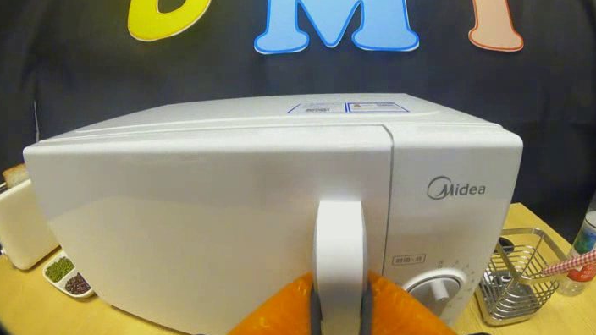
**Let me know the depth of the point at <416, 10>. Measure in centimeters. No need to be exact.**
45 cm

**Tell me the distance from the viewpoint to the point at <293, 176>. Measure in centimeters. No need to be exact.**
12 cm

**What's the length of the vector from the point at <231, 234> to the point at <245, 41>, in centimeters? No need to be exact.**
53 cm

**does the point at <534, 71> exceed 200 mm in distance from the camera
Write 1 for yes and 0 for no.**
1

